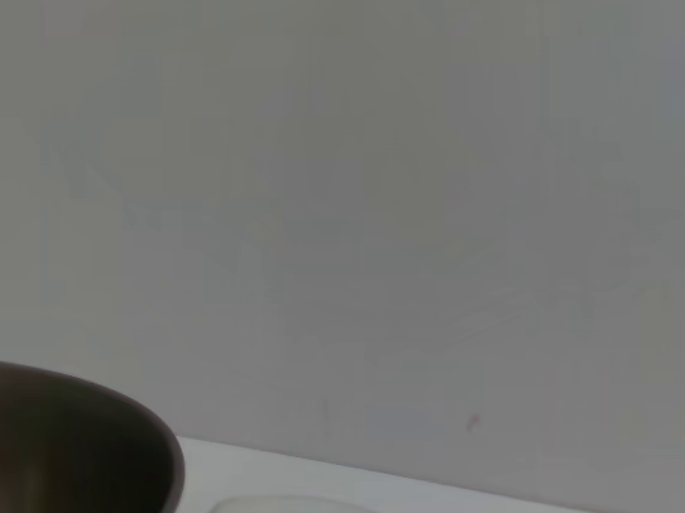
Query: camera to the blank grey wall at pixel (365,183) distance pls
I need it in mm. Number only.
Result: 406
Query: distance from point (162,396) to the blank grey wall at pixel (365,183)? I need it in mm. Number only.
Result: 189
Query: How far are point (373,116) and point (641,509) from each other? I need it in mm. Number only.
Result: 255
Query: How much distance lies between point (263,311) and point (239,312), point to point? I need it in mm. Number only.
Result: 15
